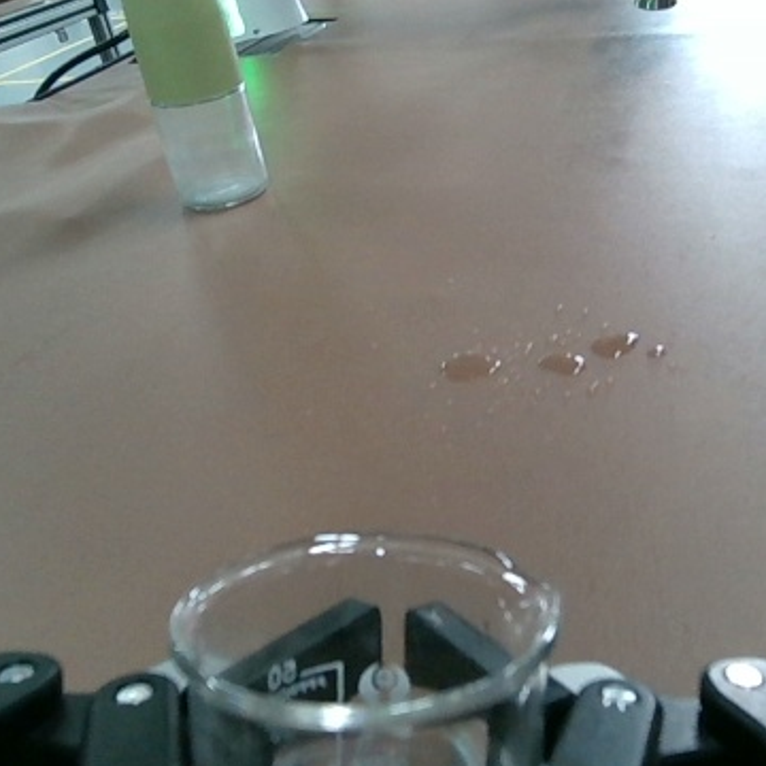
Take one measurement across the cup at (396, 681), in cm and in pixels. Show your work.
Actual size ≈ 4.7 cm
Edges: (188, 681), (545, 681)
Apparent size = 545 − 188 = 357 px
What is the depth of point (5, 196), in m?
0.71
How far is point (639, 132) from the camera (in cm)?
66.7
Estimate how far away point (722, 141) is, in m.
0.63
